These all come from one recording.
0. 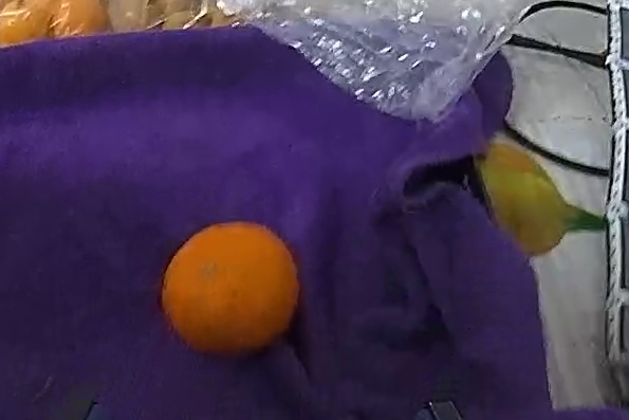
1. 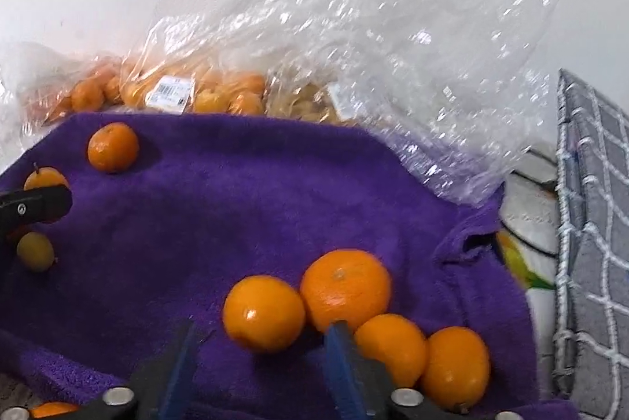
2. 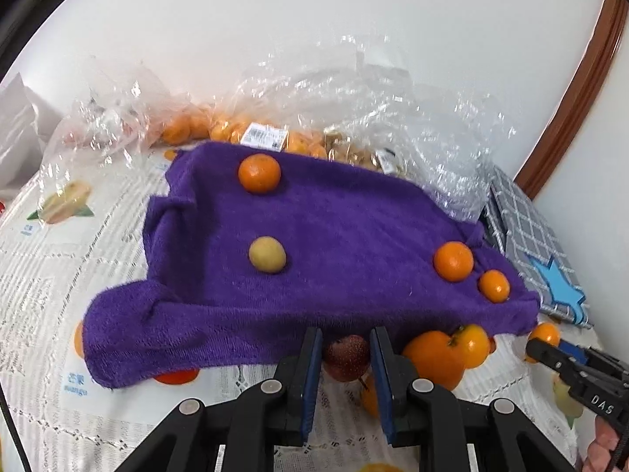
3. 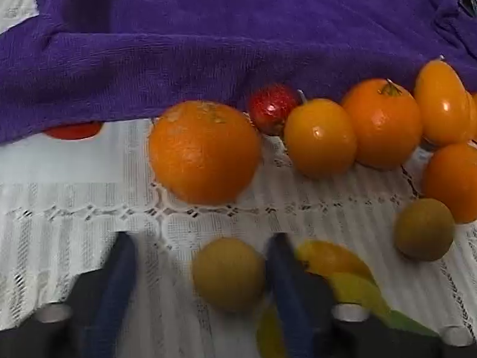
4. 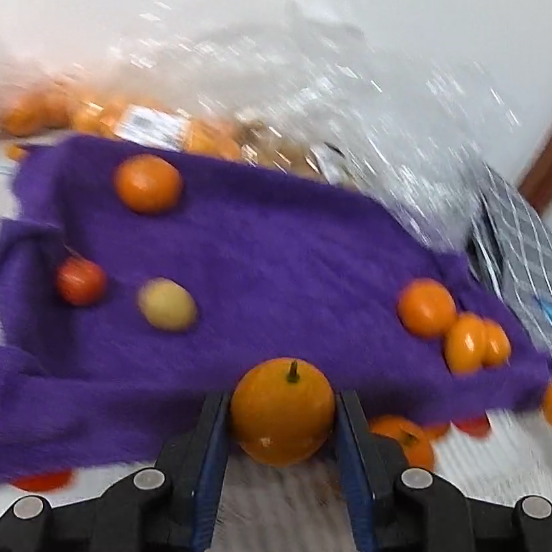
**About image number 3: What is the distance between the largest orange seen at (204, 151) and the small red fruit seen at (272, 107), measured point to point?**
The distance is about 5.1cm.

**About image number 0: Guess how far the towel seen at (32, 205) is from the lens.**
I'd say 25.4cm.

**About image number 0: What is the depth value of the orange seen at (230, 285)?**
It's roughly 18.3cm from the lens.

